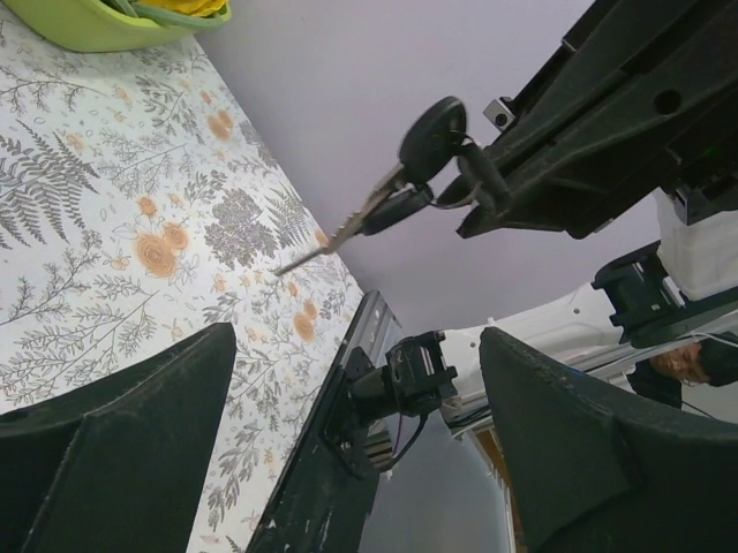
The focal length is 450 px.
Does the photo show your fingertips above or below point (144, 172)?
In the photo, the fingertips are below point (144, 172).
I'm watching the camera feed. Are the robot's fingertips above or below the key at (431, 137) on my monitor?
In the frame, the robot's fingertips are below the key at (431, 137).
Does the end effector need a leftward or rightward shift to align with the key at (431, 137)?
Relative to the gripper, the key at (431, 137) is on the right.
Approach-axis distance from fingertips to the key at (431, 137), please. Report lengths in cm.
Along where the gripper points, the separation between its tips and the key at (431, 137) is 2.1 cm.
